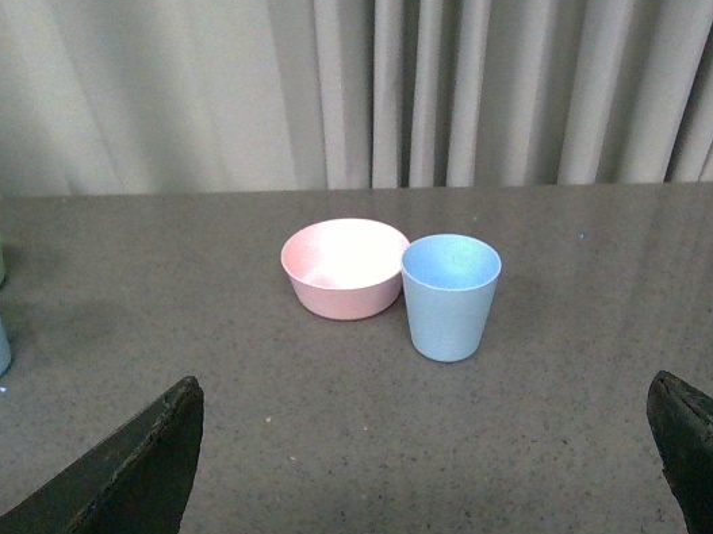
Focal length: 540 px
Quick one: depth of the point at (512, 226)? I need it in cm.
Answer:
Relative to the camera, the point at (512, 226) sits at a depth of 62.6 cm.
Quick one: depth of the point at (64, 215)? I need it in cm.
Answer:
Relative to the camera, the point at (64, 215) sits at a depth of 68.9 cm.
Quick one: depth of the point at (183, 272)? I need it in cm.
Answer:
Relative to the camera, the point at (183, 272) sits at a depth of 56.7 cm.
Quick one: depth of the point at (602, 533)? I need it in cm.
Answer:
Relative to the camera, the point at (602, 533) sits at a depth of 30.8 cm.
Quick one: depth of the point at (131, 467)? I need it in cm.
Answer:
Relative to the camera, the point at (131, 467) sits at a depth of 7.6 cm.
